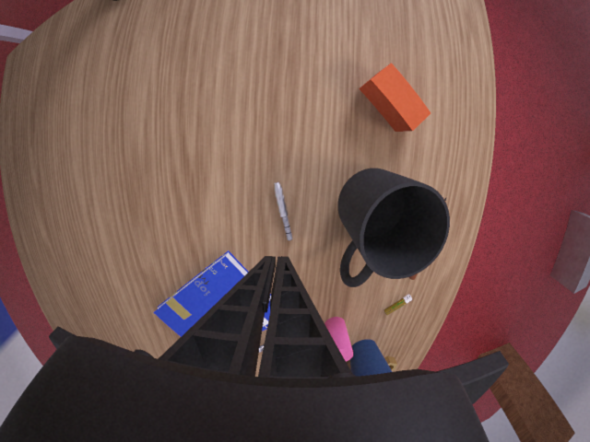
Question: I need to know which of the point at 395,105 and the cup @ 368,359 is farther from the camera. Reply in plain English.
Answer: Ranking the point at 395,105 and the cup @ 368,359 by depth, the farther comes out as the cup @ 368,359.

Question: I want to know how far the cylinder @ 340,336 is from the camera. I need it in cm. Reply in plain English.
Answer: The distance between the lens and the cylinder @ 340,336 is 27.3 centimeters.

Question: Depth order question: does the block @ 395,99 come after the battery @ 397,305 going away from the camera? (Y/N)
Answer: N

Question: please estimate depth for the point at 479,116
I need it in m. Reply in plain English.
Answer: The point at 479,116 lies at roughly 0.218 meters from the camera.

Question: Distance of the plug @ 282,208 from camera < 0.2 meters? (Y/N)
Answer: N

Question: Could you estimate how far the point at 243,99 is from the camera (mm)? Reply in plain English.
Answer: In camera coordinates, the point at 243,99 has a depth of 218 millimeters.

